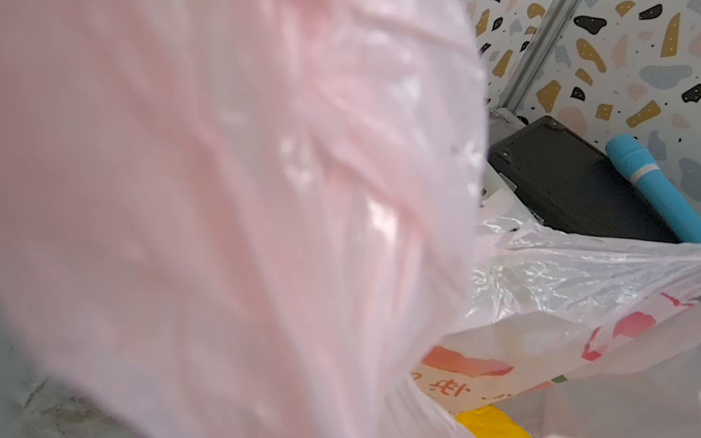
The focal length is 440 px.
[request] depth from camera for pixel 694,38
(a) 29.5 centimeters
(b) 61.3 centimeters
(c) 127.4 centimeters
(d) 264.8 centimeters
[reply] b
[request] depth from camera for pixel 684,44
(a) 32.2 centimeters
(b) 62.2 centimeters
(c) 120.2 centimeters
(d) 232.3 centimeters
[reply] b
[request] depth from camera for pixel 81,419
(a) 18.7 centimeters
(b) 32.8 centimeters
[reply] b
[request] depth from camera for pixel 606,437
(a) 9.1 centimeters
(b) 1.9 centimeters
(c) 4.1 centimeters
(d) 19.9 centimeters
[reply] d
